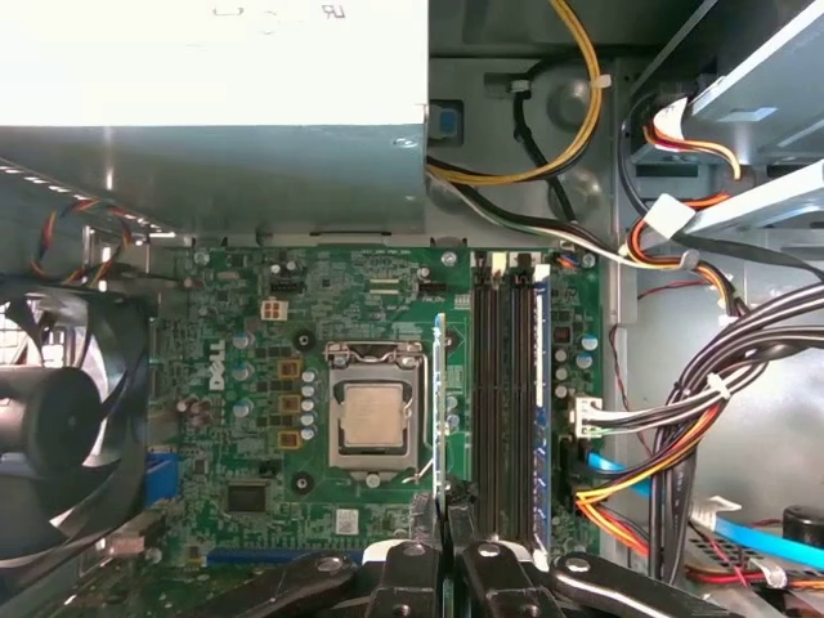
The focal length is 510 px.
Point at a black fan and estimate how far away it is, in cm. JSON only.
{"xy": [72, 408], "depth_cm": 17.4}
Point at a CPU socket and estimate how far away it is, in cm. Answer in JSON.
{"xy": [379, 379], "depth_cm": 26.4}
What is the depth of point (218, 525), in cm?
26.8
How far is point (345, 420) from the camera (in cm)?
26.4
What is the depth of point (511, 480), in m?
0.26
